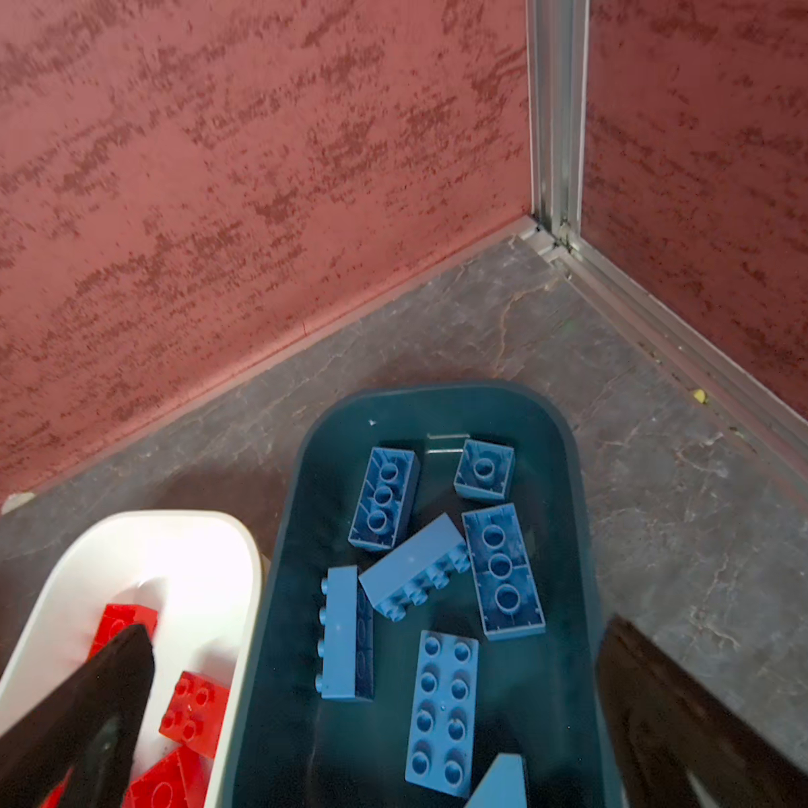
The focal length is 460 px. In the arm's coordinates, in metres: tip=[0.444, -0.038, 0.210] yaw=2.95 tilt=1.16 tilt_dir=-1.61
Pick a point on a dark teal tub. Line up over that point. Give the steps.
Dark teal tub: pixel (316, 753)
Where the gripper would land: (491, 724)
Error right in the picture ≈ -0.098 m
Error up in the picture ≈ -0.010 m
Picture right, in the arm's axes = (cos(yaw), sin(yaw)) = (cos(2.95), sin(2.95)) = (-0.982, 0.190)
Picture up, in the arm's axes = (-sin(yaw), cos(yaw)) = (-0.190, -0.982)
Move = error right × picture right + error up × picture up = -0.098 × (-0.982, 0.190) + (-0.010) × (-0.190, -0.982) = (0.098, -0.009) m
Target = tip + move = (0.444, -0.038) + (0.098, -0.009) = (0.542, -0.047) m
Length of the move = √(0.098² + (-0.009)²) = 0.098 m
Lined up to begin with (within 0.02 m)? 0.098 ≥ 0.02, so no
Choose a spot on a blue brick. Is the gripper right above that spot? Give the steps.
Blue brick: pixel (499, 559)
Where the gripper would land: (491, 724)
Error right in the picture ≈ 0.019 m
Error up in the picture ≈ 0.073 m
Picture right, in the arm's axes = (cos(yaw), sin(yaw)) = (cos(2.95), sin(2.95)) = (-0.982, 0.190)
Picture up, in the arm's axes = (-sin(yaw), cos(yaw)) = (-0.190, -0.982)
Move = error right × picture right + error up × picture up = 0.019 × (-0.982, 0.190) + 0.073 × (-0.190, -0.982) = (-0.033, -0.068) m
Target = tip + move = (0.444, -0.038) + (-0.033, -0.068) = (0.411, -0.106) m
Length of the move = √((-0.033)² + (-0.068)²) = 0.076 m
Lined up (within 0.02 m)? 0.076 ≥ 0.02, so no
